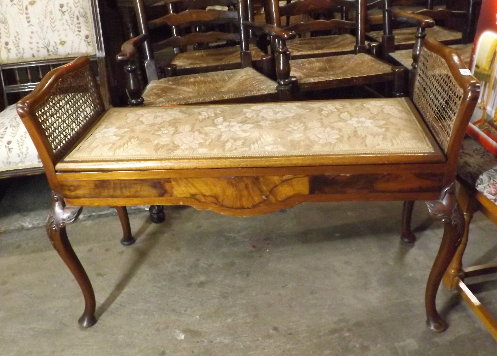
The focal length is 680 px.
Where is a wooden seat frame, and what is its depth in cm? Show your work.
Location: (254, 178)
Edges: (48, 181), (452, 178)
Span in pixels = √((452 - 48)² + (181 - 178)²) = 404 px
Physical span ≈ 94.0 cm
Distance from the camera = focal length × physical span / span in pixels = 680 × 94.0 / 404 = 158.2 cm
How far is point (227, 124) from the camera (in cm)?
169.3
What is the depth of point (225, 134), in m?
1.637
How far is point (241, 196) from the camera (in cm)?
159.0
